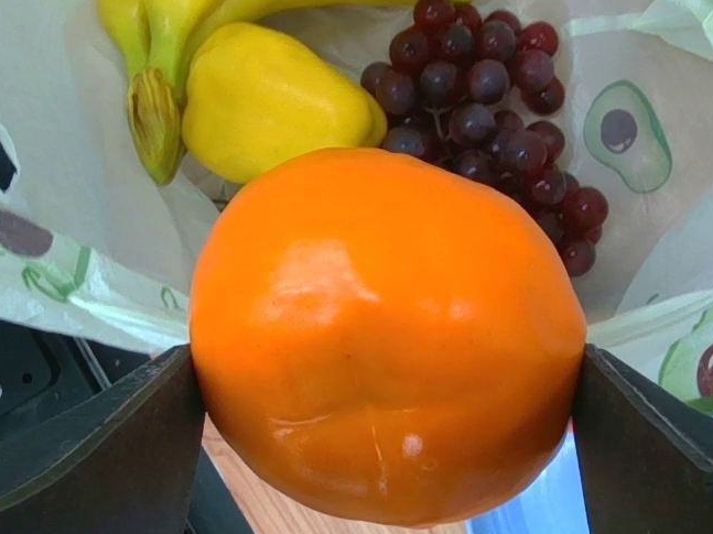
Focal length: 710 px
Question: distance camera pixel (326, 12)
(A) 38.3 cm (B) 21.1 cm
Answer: (A)

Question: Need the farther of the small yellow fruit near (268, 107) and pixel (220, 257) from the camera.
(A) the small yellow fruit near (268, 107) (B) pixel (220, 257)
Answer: (A)

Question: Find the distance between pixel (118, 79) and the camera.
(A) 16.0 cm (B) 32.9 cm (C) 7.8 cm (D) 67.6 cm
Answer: (B)

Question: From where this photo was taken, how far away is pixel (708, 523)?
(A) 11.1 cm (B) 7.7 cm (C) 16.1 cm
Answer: (B)

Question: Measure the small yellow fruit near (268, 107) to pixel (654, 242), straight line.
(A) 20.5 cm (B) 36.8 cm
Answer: (A)

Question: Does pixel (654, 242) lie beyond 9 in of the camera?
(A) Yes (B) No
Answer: (A)

